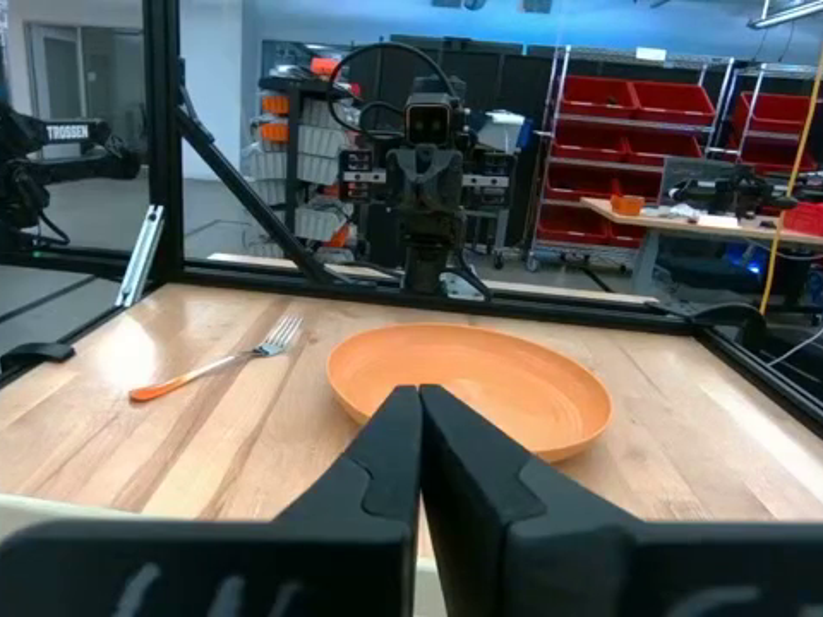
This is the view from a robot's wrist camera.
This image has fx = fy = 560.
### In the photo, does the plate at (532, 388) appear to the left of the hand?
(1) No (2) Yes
(1)

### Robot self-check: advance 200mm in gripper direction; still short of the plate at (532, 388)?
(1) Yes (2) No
(1)

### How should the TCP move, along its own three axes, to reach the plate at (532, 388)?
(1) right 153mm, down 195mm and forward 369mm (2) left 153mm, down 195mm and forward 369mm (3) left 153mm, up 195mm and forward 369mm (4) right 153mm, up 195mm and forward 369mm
(1)

